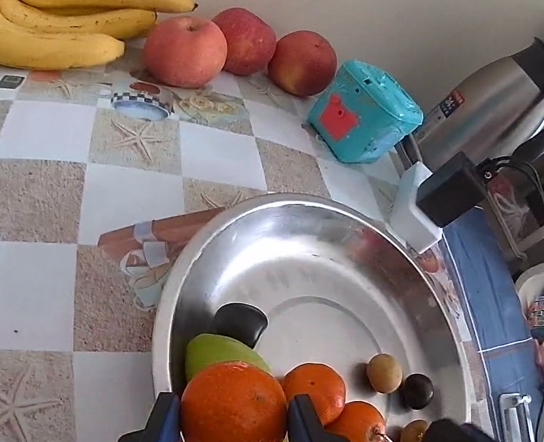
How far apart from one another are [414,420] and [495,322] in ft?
0.77

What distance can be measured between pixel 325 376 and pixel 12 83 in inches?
12.31

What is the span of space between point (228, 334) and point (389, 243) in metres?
0.15

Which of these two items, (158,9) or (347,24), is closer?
(158,9)

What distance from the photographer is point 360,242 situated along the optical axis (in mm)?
271

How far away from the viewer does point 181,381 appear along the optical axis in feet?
0.50

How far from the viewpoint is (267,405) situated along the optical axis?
0.10m

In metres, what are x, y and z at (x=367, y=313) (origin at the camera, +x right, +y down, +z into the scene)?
(0.073, 0.067, 0.262)

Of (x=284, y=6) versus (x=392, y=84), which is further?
(x=284, y=6)

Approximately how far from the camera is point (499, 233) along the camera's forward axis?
1.761 ft

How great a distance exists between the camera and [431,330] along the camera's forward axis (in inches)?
10.34

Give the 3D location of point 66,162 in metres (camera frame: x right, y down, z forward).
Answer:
(-0.130, -0.044, 0.209)

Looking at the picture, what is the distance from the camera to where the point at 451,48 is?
18.96 inches

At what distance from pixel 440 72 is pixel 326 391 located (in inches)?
21.46

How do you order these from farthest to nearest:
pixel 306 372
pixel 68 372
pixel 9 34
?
1. pixel 9 34
2. pixel 306 372
3. pixel 68 372

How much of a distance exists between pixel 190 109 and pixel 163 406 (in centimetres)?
25.6

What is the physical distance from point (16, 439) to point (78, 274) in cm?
9.3

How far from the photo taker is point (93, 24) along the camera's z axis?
0.888 feet

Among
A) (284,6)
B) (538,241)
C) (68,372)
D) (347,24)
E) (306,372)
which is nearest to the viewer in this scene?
(68,372)

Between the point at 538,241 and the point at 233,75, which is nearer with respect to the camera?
the point at 233,75

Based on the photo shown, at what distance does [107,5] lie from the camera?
0.923ft

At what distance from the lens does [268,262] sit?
0.24m

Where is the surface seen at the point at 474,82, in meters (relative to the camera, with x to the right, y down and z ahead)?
(0.266, -0.198, 0.408)
